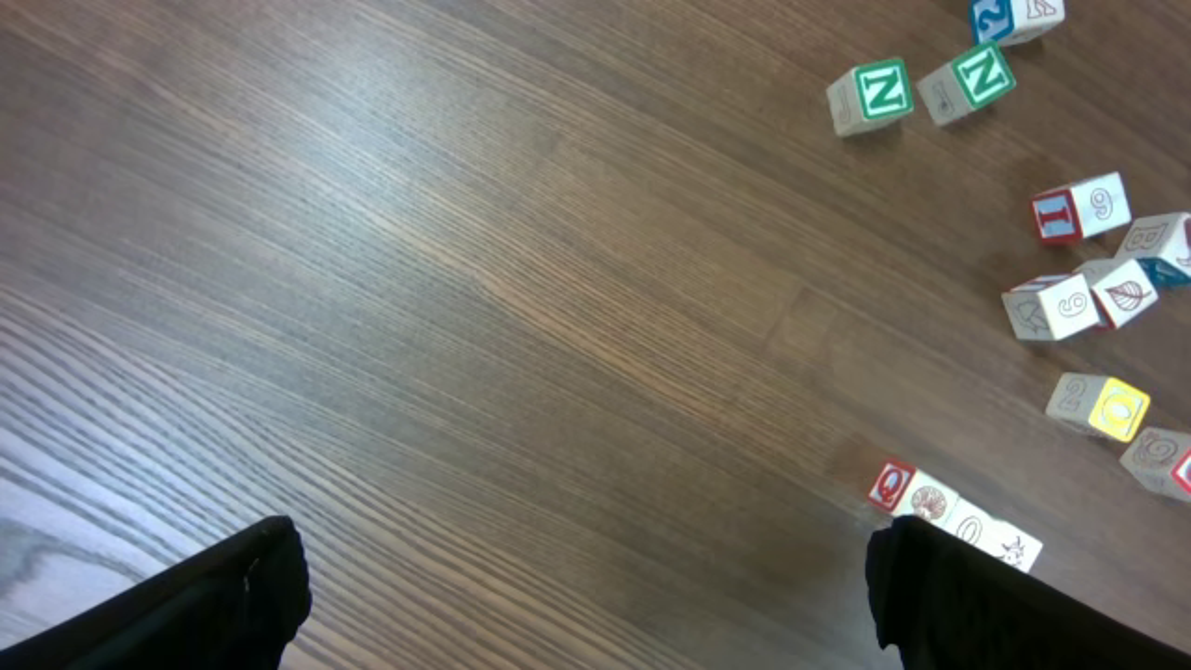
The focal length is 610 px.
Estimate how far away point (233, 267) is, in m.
0.325
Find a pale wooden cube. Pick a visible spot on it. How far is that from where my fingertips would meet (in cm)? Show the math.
Where the fingertips would meet: at (589, 549), depth: about 9.5 cm
Pale wooden cube: at (1098, 406), depth: about 33.8 cm
Forward = object depth - fingertip depth = 33.8 - 9.5 = 24.3 cm
Right of the fingertips: about 28.6 cm
Down from the fingertips: about 0.6 cm
Distance = sqrt(forward^2 + right^2 + down^2) = sqrt(24.3^2 + 28.6^2 + 0.6^2) = 37.5 cm
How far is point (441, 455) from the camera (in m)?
0.337
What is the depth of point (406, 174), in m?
0.331
